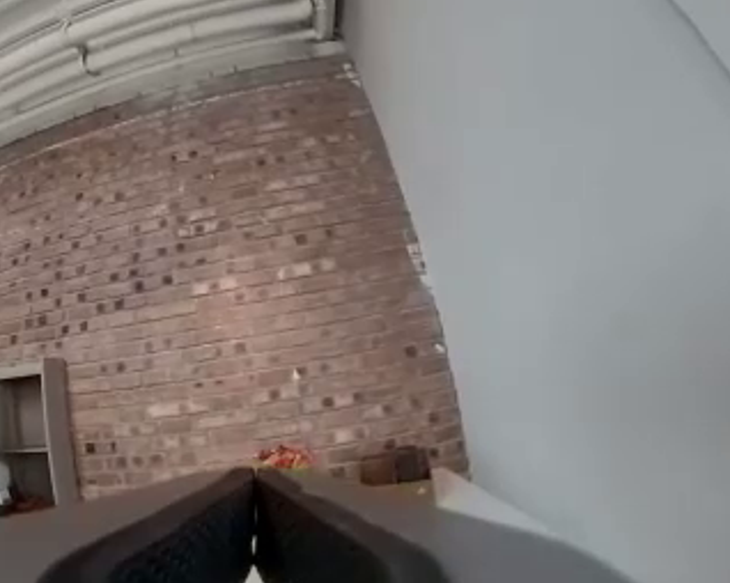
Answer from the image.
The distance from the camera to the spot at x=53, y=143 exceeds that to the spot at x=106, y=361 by sixteen centimetres.
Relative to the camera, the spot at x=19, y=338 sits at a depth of ninety-four centimetres.
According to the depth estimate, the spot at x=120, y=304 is one hundred seven centimetres from the camera.
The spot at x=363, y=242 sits one hundred thirty centimetres from the camera.
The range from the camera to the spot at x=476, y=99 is eighty-one centimetres.
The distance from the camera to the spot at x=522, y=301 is eighty-three centimetres.
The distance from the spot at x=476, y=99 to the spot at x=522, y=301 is forty-eight centimetres.
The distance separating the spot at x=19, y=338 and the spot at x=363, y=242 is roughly one hundred forty-eight centimetres.
